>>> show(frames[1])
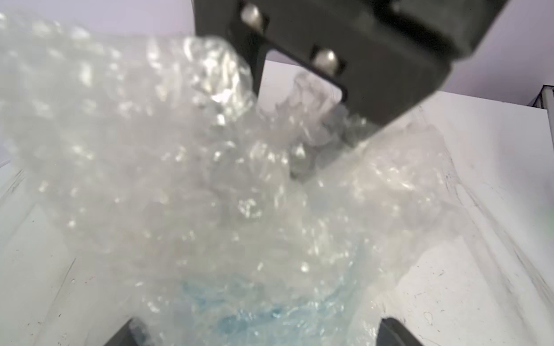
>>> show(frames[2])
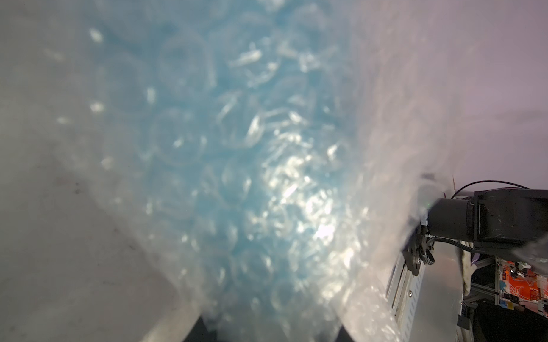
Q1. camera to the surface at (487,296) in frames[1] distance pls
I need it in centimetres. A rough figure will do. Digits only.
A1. 28

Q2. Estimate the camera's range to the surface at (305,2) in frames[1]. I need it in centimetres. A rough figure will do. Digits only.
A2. 6

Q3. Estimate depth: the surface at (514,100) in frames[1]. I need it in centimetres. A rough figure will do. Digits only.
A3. 55

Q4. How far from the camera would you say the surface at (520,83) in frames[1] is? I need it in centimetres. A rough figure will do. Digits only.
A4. 53

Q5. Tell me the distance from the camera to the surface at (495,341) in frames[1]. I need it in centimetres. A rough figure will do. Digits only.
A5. 25

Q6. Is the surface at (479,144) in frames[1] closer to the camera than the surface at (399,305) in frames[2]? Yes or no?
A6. no

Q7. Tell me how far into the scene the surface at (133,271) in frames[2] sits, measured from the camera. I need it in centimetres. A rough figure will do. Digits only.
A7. 9

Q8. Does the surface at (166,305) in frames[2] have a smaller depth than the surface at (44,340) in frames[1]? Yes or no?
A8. yes

